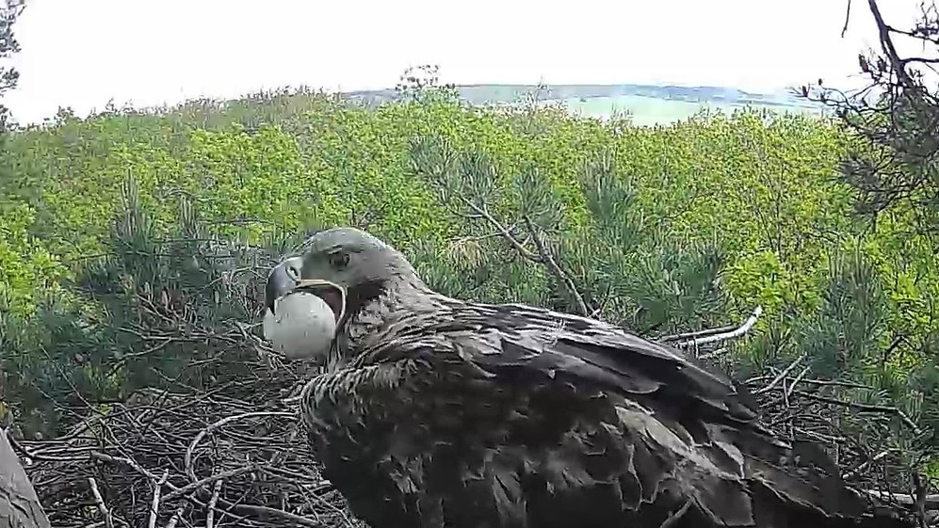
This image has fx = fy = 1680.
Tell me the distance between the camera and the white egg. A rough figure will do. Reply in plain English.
Its depth is about 1.6 meters.
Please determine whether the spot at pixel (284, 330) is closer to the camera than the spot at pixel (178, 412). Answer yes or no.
Yes.
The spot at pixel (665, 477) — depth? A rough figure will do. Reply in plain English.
Looks like 1.4 meters.
